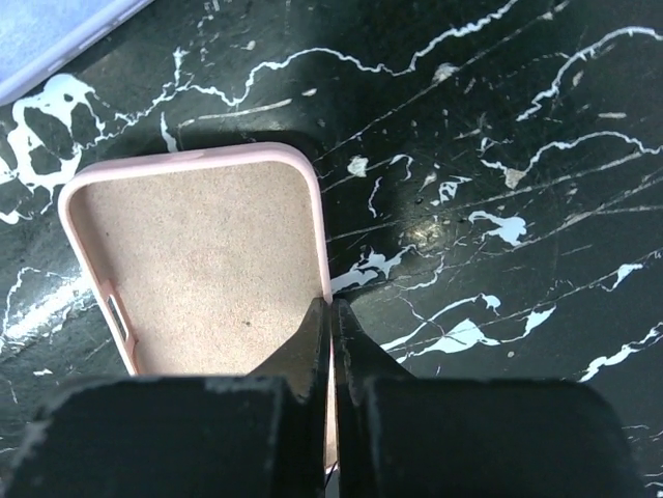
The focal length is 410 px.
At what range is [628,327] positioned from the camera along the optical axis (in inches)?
6.08

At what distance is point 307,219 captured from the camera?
0.443ft

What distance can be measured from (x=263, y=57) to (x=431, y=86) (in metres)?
0.05

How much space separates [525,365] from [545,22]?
12.4 cm

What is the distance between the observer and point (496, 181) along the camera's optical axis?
0.422 ft

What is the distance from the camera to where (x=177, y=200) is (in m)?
0.13

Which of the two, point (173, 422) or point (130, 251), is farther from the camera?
point (130, 251)

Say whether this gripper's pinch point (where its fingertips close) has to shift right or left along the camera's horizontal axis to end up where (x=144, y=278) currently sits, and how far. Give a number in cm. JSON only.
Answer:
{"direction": "left", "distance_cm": 6.8}

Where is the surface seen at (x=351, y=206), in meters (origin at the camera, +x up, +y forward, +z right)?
(0.015, 0.135, 0.005)

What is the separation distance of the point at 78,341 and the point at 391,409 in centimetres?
17.7

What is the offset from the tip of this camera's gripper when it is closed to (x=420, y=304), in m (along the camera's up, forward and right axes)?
(0.000, 0.003, 0.033)

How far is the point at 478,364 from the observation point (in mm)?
166

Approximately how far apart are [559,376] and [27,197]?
0.699 feet

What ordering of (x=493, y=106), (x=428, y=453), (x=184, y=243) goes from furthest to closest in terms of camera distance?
1. (x=184, y=243)
2. (x=493, y=106)
3. (x=428, y=453)

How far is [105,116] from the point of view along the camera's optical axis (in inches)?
4.85

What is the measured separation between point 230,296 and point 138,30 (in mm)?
89

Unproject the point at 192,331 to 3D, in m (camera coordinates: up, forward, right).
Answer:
(-0.031, 0.159, -0.056)

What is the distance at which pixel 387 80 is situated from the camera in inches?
4.55

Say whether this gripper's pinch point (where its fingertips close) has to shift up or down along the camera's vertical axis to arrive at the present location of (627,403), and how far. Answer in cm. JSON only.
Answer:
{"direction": "down", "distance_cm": 4.5}

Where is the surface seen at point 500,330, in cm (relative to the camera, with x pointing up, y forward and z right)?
(-3.0, 15.7, 6.4)

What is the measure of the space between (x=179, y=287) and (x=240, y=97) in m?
0.07

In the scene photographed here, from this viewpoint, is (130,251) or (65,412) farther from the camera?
(130,251)

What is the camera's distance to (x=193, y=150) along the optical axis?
123 millimetres

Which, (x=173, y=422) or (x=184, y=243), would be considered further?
(x=184, y=243)

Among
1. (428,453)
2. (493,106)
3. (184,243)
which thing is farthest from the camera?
(184,243)

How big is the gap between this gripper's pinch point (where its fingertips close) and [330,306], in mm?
12

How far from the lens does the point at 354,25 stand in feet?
0.36
